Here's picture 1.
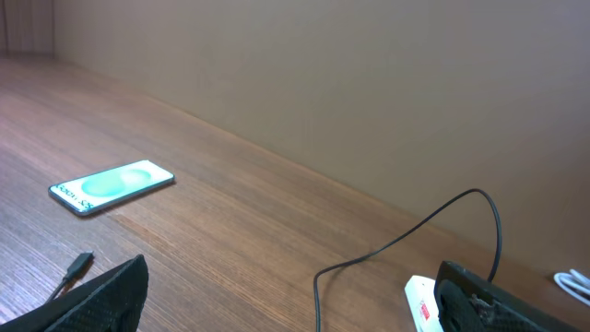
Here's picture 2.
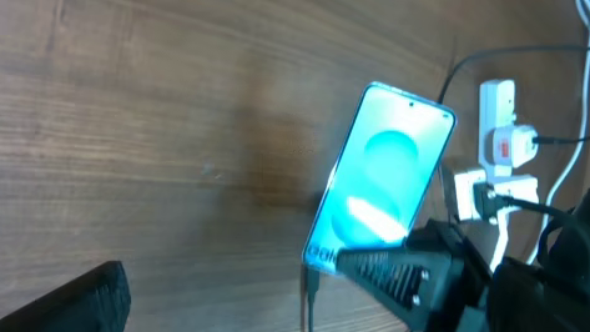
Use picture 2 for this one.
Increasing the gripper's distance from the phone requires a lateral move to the left.
